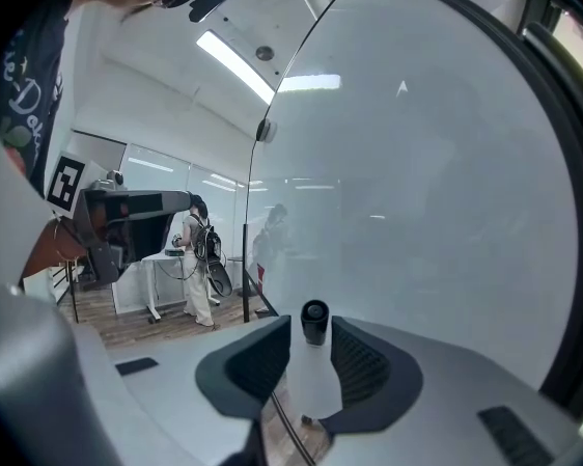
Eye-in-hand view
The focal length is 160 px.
whiteboard pixel: (441, 215)
more remote of the surface at (173, 264) and the black cap: The surface at (173, 264)
